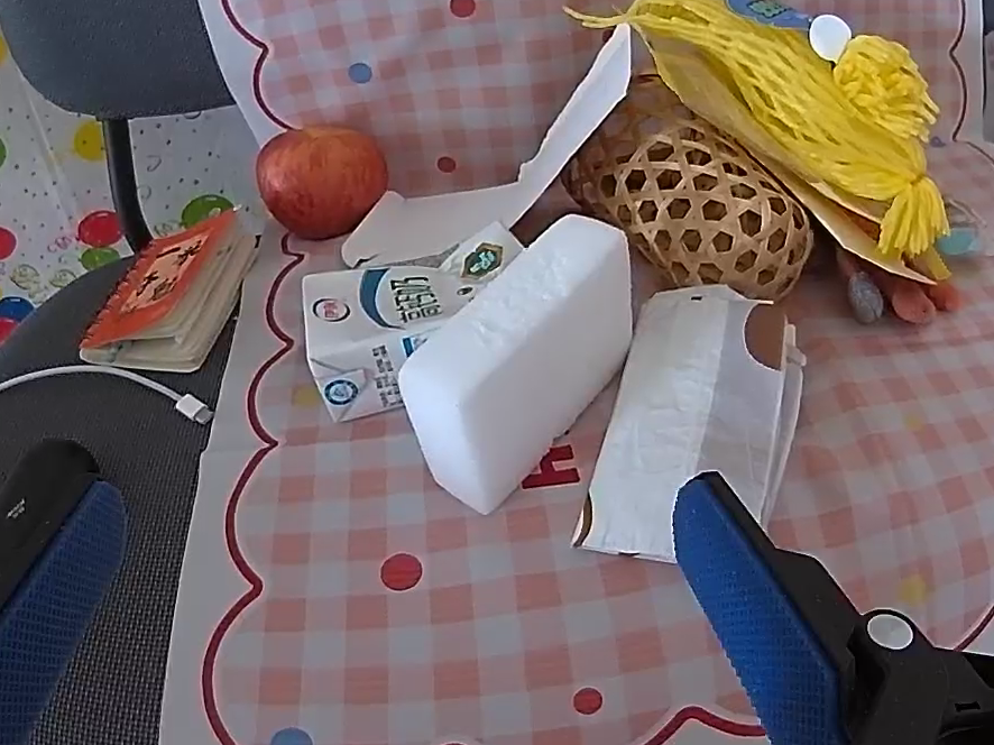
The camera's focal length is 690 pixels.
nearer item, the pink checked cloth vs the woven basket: The pink checked cloth
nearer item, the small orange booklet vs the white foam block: The white foam block
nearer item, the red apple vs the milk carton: The milk carton
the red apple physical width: 8.1 cm
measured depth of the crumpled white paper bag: 24.3 cm
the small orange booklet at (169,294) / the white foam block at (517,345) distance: 21.0 cm
